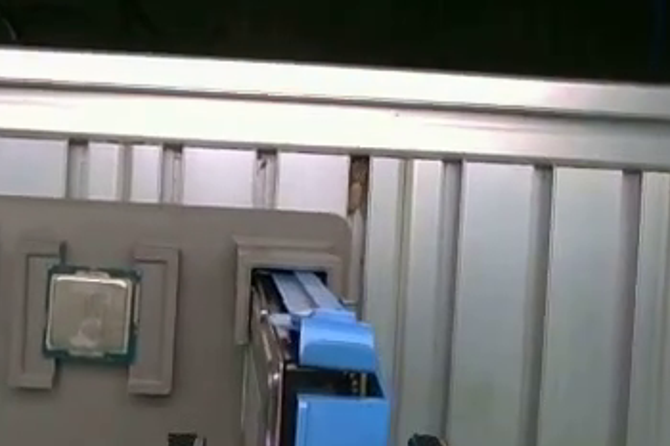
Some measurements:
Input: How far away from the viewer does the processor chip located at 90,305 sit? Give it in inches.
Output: 11.7 in
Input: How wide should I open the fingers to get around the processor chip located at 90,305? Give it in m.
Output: 0.033 m
